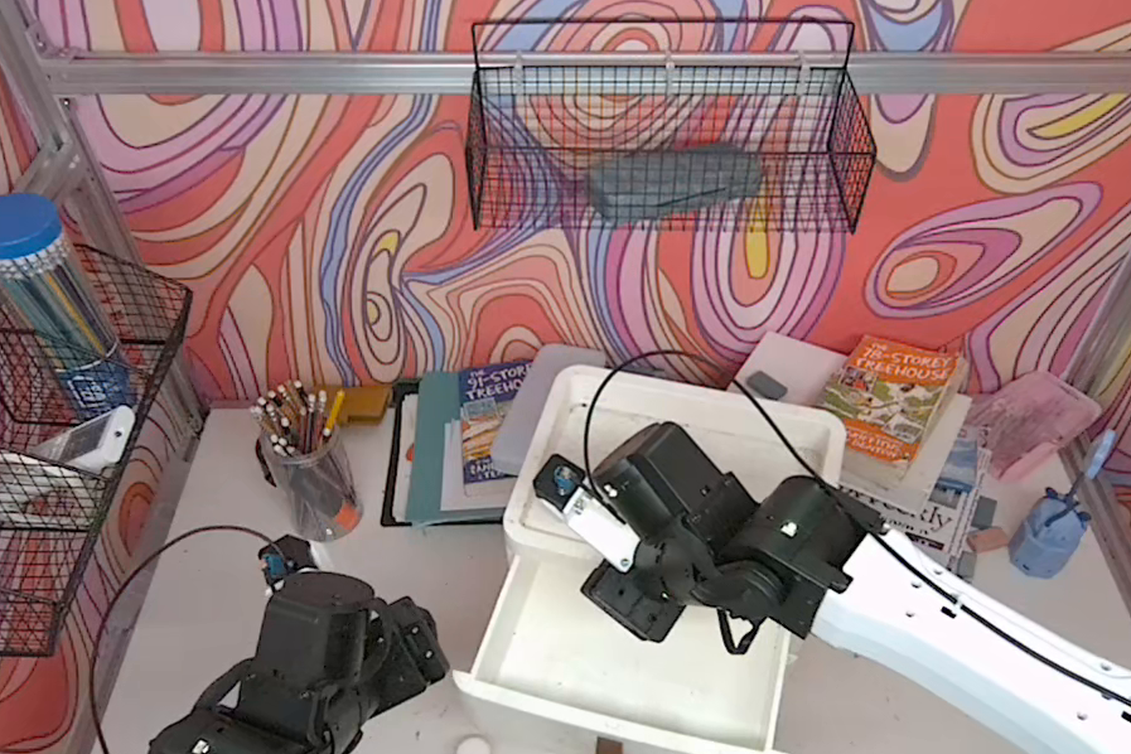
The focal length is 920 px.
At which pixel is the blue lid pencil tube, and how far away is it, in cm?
(19, 236), 70.2 cm
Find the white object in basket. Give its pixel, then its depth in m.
(87, 445), 0.738 m
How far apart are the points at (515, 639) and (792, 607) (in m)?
0.363
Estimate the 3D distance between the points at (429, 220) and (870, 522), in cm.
71.2
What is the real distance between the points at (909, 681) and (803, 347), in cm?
71.4
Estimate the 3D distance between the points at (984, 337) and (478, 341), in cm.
65.5
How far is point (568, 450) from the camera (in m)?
0.858
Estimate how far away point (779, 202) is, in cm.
104.9
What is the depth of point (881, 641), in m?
0.507
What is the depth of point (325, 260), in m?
1.098
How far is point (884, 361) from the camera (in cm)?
110.4
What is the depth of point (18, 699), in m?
0.893
